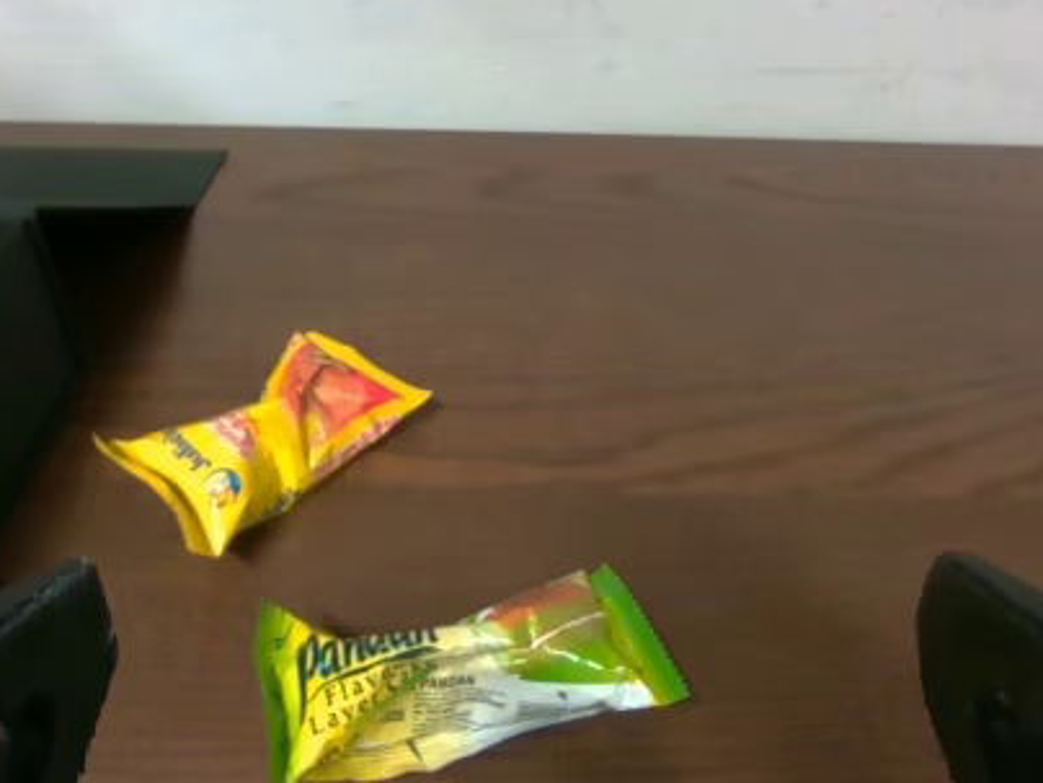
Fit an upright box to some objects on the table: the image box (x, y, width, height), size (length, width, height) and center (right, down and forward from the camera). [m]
- yellow snack packet: [96, 331, 335, 225], [0.104, 0.057, 0.035], [-0.094, 0.017, 0.323] m

